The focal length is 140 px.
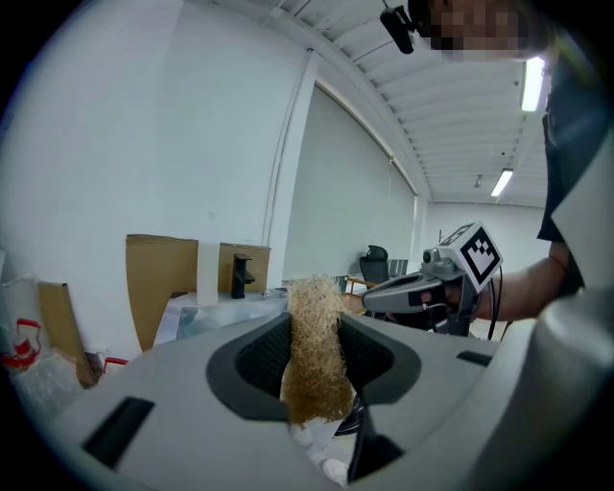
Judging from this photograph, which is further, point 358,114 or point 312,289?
point 358,114

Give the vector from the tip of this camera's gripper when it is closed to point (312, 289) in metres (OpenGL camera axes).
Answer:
(-0.006, 0.017, 0.000)

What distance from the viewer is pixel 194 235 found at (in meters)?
0.493

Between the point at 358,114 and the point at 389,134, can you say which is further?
the point at 389,134

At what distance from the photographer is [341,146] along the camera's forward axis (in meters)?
1.275

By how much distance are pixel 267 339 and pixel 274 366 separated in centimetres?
2.8

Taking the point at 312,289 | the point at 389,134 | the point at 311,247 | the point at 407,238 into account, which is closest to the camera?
the point at 312,289

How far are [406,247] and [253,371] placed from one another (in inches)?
140.72

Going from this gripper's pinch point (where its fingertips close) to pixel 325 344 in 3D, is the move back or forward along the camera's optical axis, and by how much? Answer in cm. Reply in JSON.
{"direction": "back", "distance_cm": 2.0}

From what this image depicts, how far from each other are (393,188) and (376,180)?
2.290 ft

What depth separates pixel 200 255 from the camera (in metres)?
0.382

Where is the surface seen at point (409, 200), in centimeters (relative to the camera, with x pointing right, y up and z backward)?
(228.8, 98.5, -289.6)

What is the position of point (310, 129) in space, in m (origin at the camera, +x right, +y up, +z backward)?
(0.001, 0.950, -1.026)

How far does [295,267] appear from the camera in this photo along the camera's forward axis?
1.058m

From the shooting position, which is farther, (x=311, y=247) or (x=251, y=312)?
(x=311, y=247)

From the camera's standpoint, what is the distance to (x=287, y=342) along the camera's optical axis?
9.6 centimetres

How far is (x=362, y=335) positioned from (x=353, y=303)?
1.033m

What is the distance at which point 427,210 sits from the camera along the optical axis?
3.468 m

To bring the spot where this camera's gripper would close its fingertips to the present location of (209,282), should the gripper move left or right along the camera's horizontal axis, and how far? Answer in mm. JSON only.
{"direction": "left", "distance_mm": 334}

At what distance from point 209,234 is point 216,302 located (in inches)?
9.12

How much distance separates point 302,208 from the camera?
1.048m

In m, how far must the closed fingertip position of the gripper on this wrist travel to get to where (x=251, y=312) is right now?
0.501

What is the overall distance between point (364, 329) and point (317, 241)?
1095 mm

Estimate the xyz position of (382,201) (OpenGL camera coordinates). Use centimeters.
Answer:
(103.9, 60.0, -191.6)

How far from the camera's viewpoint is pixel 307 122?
3.277 ft

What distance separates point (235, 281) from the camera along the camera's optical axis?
0.502 m

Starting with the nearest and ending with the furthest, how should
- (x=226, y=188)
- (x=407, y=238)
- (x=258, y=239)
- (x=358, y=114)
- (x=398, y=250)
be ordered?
(x=226, y=188), (x=258, y=239), (x=358, y=114), (x=398, y=250), (x=407, y=238)
